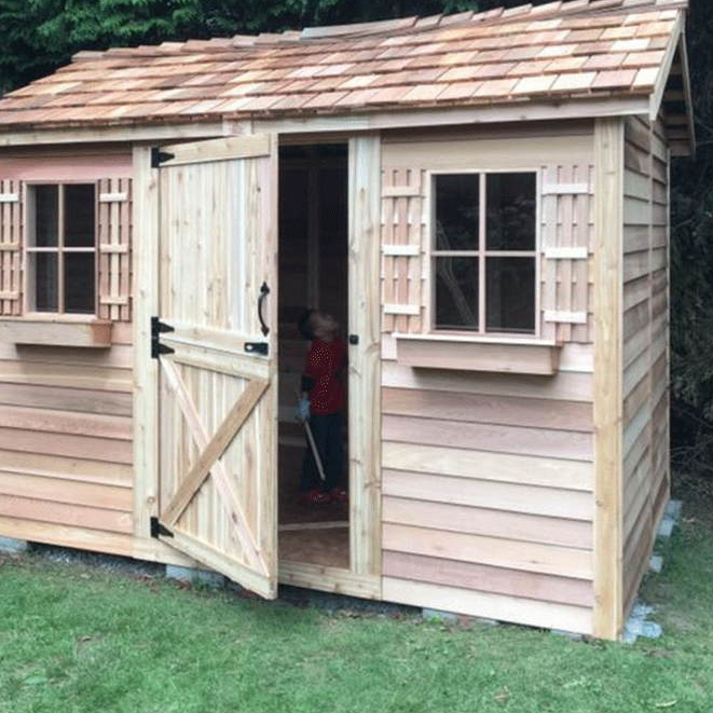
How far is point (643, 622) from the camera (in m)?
4.730
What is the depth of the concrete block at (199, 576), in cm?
544.5
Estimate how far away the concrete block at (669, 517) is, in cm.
689.8
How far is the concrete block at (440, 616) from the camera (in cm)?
484.8
